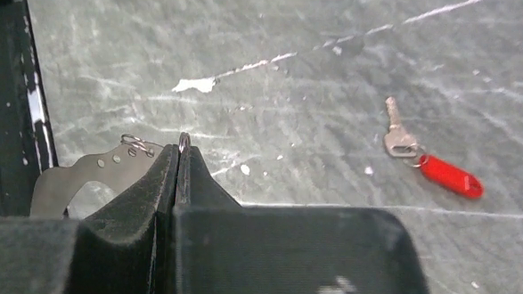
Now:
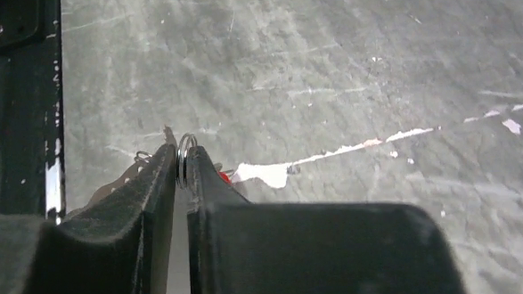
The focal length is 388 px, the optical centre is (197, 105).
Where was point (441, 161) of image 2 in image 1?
[302, 70]
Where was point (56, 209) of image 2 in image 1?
[42, 121]
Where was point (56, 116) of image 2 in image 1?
[31, 57]
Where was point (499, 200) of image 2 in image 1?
[332, 88]
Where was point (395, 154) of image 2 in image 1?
[276, 68]
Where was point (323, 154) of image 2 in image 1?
[234, 70]
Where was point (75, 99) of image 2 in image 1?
[46, 44]
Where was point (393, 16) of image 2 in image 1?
out of view
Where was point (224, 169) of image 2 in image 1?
[169, 84]
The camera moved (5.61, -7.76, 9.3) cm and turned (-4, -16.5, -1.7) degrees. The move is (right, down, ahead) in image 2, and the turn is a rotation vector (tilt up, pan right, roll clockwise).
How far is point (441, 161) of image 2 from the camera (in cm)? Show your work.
Match in image 1: (302, 70)
Lens distortion: small
Corrected for the turn = (302, 70) rotated by (4, 16.5, 1.7) degrees = (440, 41)
Disparity in y = 41 - 161 = -120 px
Pixels from centre = 41 - 105 = -64 px
Depth = (focal length * move down - pixels from centre * move ahead) / disparity = (388 * (-7.76) - (-64) * 9.3) / (-120) = (-3010.88 - (-595.2)) / (-120) = -2415.68 / (-120) = 20.1 cm
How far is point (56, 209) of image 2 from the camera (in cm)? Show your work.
Match in image 1: (42, 121)
Lens distortion: small
Corrected for the turn = (42, 121) rotated by (4, 16.5, 1.7) degrees = (161, 91)
Disparity in y = 91 - 209 = -118 px
Pixels from centre = 91 - 105 = -14 px
Depth = (focal length * move down - pixels from centre * move ahead) / disparity = (388 * (-7.76) - (-14) * 9.3) / (-118) = (-3010.88 - (-130.2)) / (-118) = -2880.68 / (-118) = 24.4 cm
